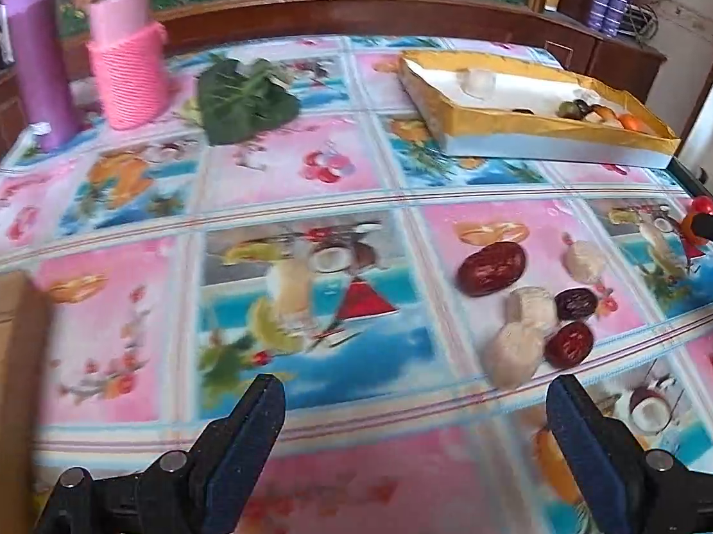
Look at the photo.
What width must the gripper clear to close on the dark red-brown oval fruit seen at column 491, row 269, in mm? Format: JSON
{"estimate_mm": 26}

Is the dark red-brown oval fruit seen at column 491, row 269 or the yellow-rimmed white box the nearer one? Format: JSON
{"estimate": "dark red-brown oval fruit"}

Judging from the image, how far is the yellow-rimmed white box seen at column 466, row 124 from the dark red-brown oval fruit seen at column 491, row 269, in mm? Format: JSON
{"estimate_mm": 142}

